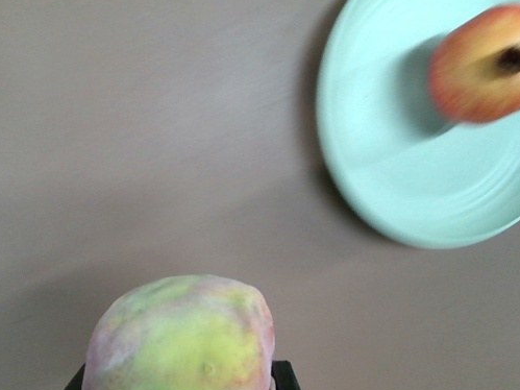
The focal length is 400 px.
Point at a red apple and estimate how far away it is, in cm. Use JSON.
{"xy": [487, 66], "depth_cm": 26.7}
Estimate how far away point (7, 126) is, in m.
0.28
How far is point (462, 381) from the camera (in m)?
0.38
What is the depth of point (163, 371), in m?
0.11
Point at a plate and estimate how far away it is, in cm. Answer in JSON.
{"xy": [434, 184], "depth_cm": 33.1}
